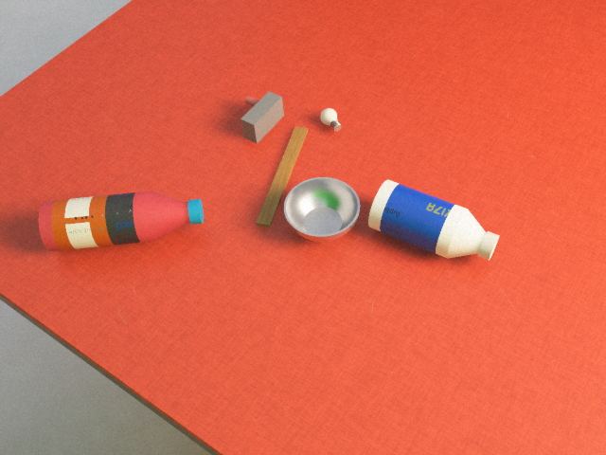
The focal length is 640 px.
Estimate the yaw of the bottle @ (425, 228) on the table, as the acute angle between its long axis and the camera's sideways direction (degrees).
Approximately 30°.

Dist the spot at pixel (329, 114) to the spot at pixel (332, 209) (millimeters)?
Approximately 157 millimeters.

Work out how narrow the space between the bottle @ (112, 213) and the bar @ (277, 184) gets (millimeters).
Approximately 64 millimeters.

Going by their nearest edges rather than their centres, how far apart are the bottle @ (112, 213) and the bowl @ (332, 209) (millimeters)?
Approximately 101 millimeters.

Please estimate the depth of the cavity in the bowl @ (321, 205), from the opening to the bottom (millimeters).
Approximately 32 millimeters.

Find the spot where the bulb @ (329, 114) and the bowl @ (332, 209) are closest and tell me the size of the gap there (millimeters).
Approximately 113 millimeters.

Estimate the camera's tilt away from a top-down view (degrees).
Approximately 37°.

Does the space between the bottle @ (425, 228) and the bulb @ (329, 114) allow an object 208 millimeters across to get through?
No.

